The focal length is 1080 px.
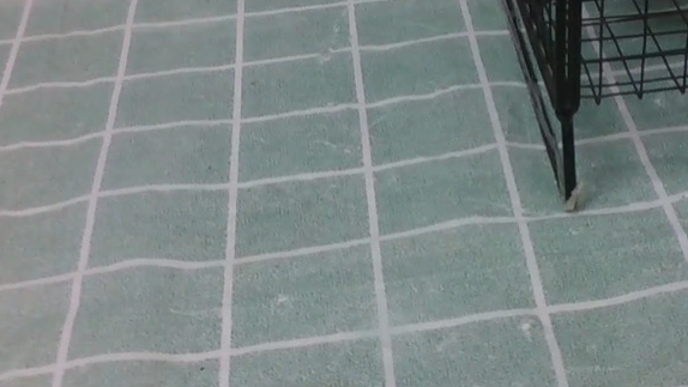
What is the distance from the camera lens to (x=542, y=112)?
38.9cm

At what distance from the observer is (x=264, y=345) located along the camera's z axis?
1.051 ft

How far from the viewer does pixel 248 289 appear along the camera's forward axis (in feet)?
1.119

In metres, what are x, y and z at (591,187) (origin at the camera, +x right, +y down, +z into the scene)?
(0.084, -0.002, 0.360)

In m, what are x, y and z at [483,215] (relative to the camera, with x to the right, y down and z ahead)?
(0.046, 0.007, 0.356)

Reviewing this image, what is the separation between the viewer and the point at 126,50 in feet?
1.533

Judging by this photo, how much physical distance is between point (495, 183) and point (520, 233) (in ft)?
0.090

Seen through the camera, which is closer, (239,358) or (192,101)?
(239,358)

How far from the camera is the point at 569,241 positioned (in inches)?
13.43

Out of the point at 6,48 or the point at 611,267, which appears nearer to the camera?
the point at 611,267

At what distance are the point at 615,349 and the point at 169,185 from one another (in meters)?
0.170

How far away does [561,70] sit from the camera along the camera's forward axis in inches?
12.86

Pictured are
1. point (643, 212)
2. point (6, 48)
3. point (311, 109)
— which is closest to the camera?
point (643, 212)

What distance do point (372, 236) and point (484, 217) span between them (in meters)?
0.038

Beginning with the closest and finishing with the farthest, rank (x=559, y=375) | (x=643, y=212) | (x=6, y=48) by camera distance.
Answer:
(x=559, y=375)
(x=643, y=212)
(x=6, y=48)

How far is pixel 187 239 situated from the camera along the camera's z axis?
36.4 cm

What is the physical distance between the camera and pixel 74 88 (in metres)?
0.448

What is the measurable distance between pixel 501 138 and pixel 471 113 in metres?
0.020

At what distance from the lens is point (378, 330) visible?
320 mm

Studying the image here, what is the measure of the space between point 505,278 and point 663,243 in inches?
2.06

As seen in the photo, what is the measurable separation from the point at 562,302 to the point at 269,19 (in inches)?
8.35

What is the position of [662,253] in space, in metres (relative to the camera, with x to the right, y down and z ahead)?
(0.099, 0.019, 0.331)

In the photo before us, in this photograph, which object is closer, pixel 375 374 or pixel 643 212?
pixel 375 374
